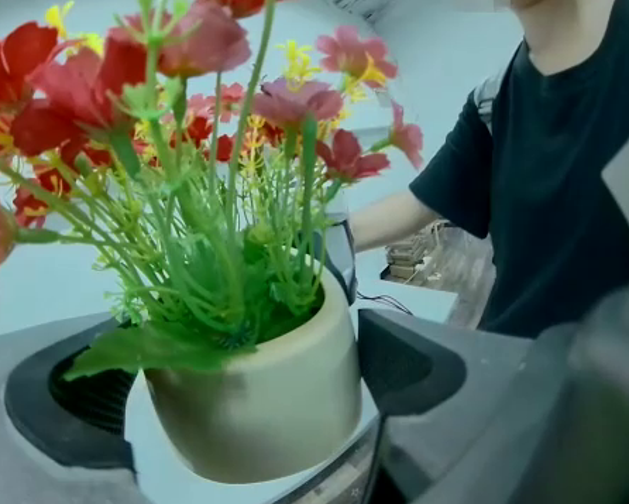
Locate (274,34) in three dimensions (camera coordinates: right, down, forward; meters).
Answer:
(-0.196, -1.590, 1.059)

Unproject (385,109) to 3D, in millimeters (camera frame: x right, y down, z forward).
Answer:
(858, -1491, 2027)

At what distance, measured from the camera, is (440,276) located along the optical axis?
2104 mm

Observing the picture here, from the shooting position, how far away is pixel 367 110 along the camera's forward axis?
5.872 feet

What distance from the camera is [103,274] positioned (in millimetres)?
746

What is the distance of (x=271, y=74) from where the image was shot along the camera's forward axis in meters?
1.08

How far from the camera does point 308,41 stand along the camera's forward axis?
1273mm

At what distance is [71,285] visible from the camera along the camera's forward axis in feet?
2.09

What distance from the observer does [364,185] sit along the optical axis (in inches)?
75.25

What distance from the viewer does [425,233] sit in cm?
248.7

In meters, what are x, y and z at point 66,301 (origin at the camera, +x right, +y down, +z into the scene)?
(-1.180, 0.334, 0.625)

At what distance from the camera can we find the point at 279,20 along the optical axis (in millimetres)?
1074
